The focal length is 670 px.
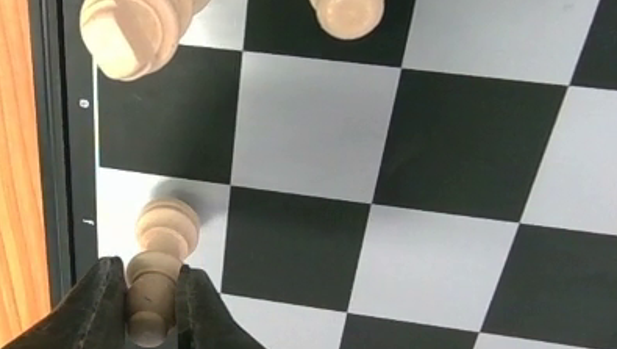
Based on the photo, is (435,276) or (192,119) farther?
(435,276)

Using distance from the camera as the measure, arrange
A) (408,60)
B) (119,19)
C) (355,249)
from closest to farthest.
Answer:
(119,19) < (408,60) < (355,249)

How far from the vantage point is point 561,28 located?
0.500 ft

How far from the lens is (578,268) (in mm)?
181

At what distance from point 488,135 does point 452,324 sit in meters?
0.057

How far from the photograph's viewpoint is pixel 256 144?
0.545 ft

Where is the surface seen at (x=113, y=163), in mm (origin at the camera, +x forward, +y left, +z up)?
(169, 51, 3)

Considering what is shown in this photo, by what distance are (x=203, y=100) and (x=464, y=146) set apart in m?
0.062

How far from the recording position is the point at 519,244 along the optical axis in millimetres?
178

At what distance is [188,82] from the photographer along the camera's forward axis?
158mm

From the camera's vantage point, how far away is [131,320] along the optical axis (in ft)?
0.415

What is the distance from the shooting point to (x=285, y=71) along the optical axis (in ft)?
0.515

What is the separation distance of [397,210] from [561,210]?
0.123 ft

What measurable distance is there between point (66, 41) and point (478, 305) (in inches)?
4.97

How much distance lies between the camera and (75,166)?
170 millimetres

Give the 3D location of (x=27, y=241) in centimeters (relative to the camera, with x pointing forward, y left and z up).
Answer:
(20.7, 9.2, -2.2)

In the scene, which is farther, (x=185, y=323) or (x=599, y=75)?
(x=599, y=75)

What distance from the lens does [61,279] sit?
0.614 feet

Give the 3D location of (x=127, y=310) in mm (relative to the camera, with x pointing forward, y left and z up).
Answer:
(127, 36, -27)

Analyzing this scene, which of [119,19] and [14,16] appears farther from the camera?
[14,16]

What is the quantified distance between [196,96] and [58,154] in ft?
0.134

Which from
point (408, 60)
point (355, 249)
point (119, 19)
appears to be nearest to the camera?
point (119, 19)

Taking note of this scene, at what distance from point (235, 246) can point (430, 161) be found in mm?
54
